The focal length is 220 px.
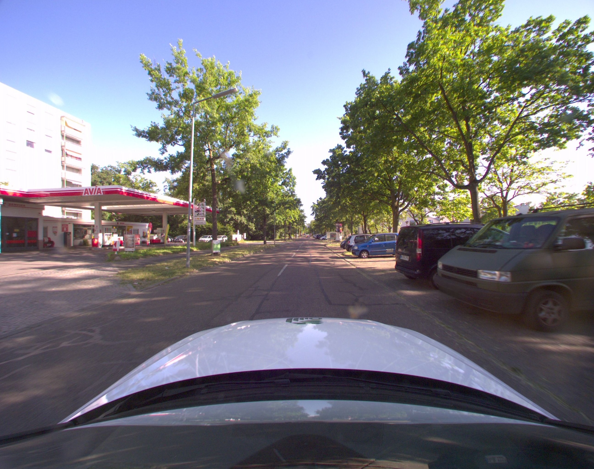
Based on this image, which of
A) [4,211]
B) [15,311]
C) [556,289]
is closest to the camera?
[556,289]

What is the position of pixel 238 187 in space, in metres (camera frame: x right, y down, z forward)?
(-6.17, -4.41, 21.77)

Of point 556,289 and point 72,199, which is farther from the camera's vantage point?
point 72,199

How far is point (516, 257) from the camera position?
3.55 meters

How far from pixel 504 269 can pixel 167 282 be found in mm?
9630

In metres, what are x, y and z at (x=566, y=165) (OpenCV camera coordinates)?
(20.60, -5.21, 17.23)

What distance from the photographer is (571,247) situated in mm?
4014

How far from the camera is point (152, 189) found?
233 ft

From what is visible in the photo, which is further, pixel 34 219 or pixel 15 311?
pixel 34 219

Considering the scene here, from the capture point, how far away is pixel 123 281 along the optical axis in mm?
8400

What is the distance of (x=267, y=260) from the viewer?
45.5ft

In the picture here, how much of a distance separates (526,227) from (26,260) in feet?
79.2

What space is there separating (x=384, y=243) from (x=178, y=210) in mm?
26878

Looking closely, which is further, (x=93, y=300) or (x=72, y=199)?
(x=72, y=199)

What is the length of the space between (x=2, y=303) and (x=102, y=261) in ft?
31.0

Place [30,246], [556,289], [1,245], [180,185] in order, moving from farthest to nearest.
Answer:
[30,246] > [1,245] > [180,185] > [556,289]

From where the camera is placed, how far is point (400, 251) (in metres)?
7.03

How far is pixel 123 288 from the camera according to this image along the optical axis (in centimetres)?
745

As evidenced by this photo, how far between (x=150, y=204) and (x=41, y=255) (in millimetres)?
9350

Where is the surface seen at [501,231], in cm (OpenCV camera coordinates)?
(383, -3, 424)

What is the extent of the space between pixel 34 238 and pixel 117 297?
84.6 ft

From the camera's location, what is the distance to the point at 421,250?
19.9ft

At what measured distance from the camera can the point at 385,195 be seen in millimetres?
27552
